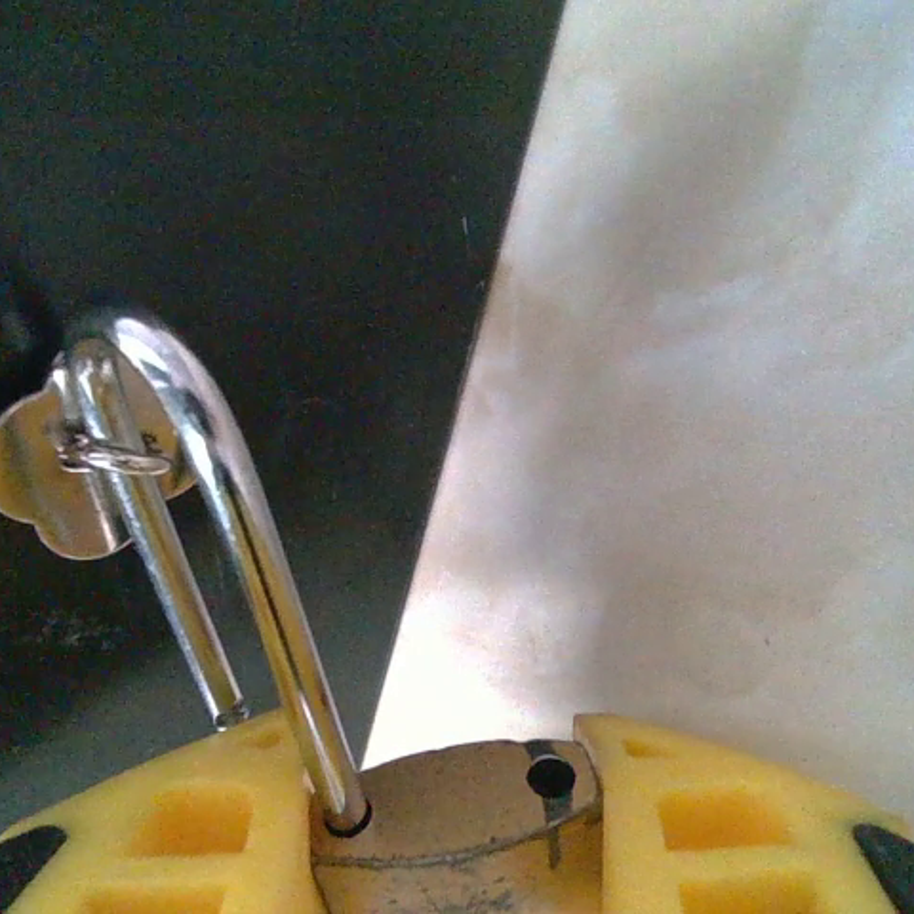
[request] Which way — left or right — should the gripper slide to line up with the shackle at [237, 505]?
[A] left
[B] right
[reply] [A] left
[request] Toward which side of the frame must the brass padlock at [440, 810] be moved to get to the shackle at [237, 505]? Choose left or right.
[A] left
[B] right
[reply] [A] left
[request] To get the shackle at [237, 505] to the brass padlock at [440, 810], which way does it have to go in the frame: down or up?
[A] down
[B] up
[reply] [A] down
